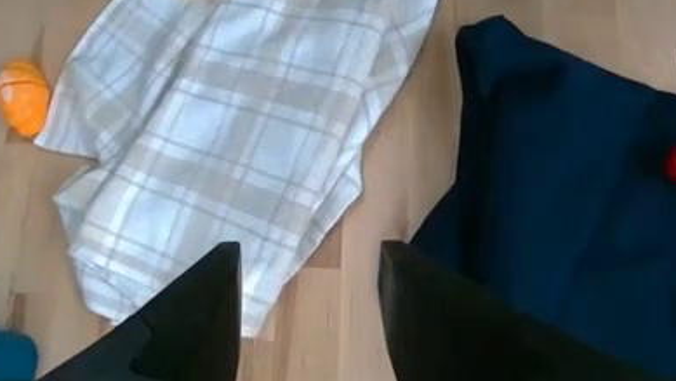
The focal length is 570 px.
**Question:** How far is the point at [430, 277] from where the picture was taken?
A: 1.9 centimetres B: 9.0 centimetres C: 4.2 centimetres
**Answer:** B: 9.0 centimetres

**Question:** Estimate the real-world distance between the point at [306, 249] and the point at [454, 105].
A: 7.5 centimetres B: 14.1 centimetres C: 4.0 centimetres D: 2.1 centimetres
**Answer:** B: 14.1 centimetres

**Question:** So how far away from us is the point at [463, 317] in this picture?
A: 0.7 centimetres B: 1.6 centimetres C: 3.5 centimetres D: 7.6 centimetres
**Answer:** D: 7.6 centimetres

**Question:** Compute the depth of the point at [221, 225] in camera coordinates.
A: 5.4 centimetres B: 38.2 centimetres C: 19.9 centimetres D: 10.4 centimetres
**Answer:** B: 38.2 centimetres

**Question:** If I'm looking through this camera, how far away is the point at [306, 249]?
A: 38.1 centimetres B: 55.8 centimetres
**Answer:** A: 38.1 centimetres

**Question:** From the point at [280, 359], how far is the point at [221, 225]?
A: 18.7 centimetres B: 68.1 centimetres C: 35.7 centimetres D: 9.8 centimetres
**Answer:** D: 9.8 centimetres

